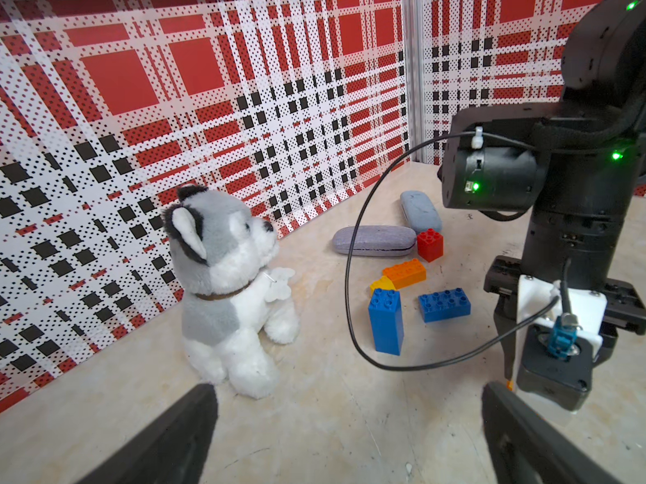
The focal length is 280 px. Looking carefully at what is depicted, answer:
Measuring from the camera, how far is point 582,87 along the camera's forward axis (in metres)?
0.177

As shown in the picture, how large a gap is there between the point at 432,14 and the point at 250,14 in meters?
0.475

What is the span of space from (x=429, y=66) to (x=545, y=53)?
0.915 ft

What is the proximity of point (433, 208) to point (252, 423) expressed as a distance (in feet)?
1.489

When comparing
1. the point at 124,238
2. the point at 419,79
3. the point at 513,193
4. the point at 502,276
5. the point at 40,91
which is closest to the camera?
the point at 513,193

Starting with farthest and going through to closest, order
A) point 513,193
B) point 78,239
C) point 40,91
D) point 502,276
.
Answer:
point 78,239
point 40,91
point 502,276
point 513,193

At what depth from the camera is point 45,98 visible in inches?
15.43

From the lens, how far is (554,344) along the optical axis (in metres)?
0.148

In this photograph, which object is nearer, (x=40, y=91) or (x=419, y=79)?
(x=40, y=91)

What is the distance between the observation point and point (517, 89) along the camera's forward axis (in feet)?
1.999

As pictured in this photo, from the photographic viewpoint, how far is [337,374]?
348 millimetres

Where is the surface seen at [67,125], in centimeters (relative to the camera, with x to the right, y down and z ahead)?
(-34.9, -15.1, 41.2)

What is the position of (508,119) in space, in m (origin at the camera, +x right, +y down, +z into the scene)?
(0.124, -0.077, 0.174)

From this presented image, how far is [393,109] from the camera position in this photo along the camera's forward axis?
0.791m

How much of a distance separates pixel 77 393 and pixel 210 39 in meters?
0.550

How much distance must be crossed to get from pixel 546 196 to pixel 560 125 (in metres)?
0.053

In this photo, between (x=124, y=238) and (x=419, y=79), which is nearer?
(x=124, y=238)

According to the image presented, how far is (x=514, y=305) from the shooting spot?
219 millimetres

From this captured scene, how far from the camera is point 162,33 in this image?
0.441 meters

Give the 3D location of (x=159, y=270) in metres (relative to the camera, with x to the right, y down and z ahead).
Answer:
(-0.305, 0.050, 0.552)

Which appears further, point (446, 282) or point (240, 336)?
point (446, 282)

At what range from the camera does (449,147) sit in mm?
207

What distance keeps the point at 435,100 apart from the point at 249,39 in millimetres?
532
